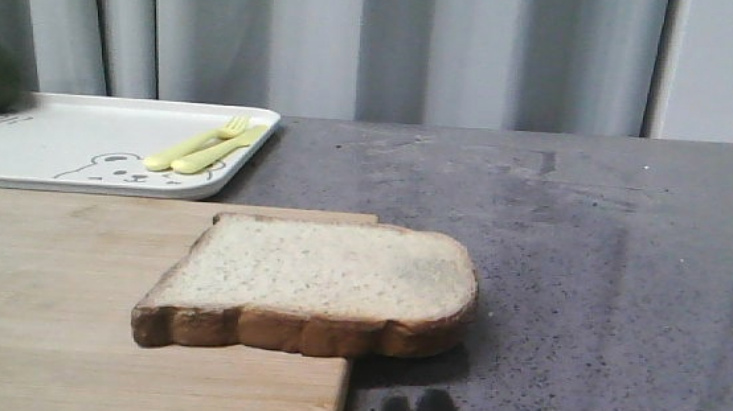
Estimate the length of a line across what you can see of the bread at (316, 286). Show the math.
True size: about 13.6 cm
Edges: (161, 278), (477, 296)
Size in the image = sqrt((477 - 161)^2 + (296 - 278)^2) = 317 px
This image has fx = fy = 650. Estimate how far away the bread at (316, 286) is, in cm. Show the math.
Depth = focal length * true size / size in the image = 650 * 13.6 / 317 = 27.9 cm
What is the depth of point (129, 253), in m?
0.341
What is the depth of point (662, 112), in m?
0.711
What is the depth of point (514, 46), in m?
0.706
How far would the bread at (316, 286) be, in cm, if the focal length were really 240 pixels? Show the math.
Depth = focal length * true size / size in the image = 240 * 13.6 / 317 = 10.3 cm
